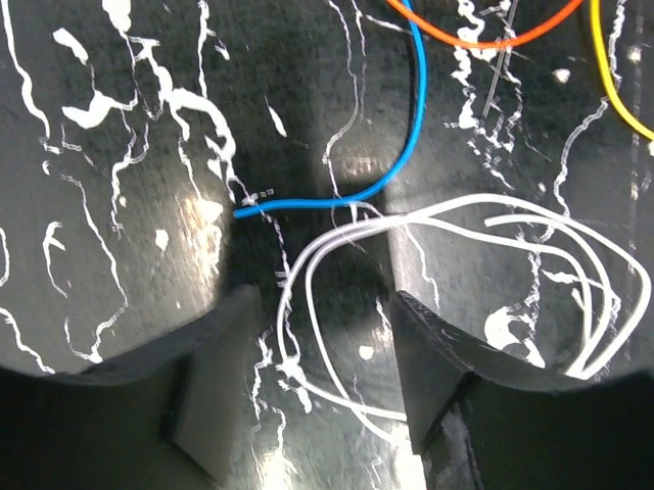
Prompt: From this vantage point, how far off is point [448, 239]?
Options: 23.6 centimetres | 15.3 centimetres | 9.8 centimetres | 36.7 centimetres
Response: 15.3 centimetres

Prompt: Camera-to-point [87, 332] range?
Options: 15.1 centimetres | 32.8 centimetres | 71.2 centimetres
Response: 15.1 centimetres

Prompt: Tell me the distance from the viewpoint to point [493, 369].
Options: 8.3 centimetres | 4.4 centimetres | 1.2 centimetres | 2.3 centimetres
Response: 8.3 centimetres

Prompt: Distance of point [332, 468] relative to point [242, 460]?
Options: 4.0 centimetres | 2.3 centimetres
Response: 4.0 centimetres

